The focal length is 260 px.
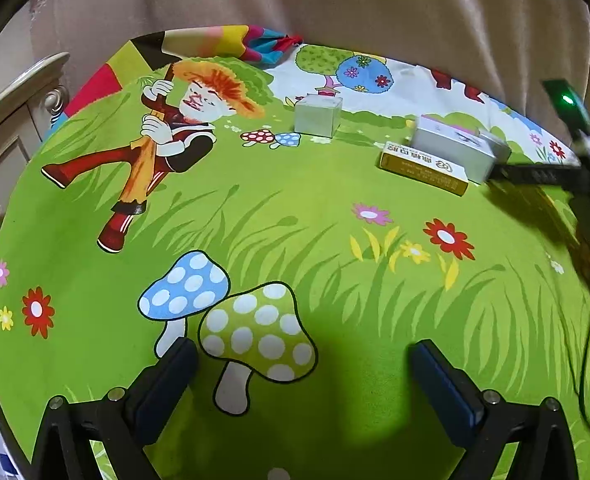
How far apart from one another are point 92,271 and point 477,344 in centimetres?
24.1

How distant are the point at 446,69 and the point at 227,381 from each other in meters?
0.510

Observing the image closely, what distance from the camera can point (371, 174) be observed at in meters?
0.201

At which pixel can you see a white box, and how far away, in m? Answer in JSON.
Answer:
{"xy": [454, 147], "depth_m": 0.194}

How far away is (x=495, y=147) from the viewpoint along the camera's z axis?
0.198m

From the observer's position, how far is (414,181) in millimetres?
198

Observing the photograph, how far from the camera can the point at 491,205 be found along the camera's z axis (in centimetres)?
18.3

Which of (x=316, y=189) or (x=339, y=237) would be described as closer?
(x=339, y=237)

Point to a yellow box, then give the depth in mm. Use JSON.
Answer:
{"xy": [423, 174], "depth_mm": 192}

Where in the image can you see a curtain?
(392, 28)

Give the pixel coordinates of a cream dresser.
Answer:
(14, 115)

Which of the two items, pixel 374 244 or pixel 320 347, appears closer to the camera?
pixel 320 347

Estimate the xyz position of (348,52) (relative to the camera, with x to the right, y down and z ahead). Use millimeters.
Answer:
(91, -343, 365)

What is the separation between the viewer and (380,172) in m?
0.204

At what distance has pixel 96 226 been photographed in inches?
5.98

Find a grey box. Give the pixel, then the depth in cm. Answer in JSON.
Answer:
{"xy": [318, 114], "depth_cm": 23.0}

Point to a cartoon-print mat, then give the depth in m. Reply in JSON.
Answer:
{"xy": [267, 228], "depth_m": 0.160}

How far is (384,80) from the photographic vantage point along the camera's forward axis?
1.188 ft

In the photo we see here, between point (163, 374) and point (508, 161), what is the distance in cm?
34.0

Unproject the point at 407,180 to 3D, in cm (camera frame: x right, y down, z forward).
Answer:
(9.4, -5.2, 19.8)

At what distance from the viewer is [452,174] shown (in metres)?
0.182

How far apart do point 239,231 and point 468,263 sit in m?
0.149

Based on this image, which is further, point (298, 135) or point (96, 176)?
point (298, 135)
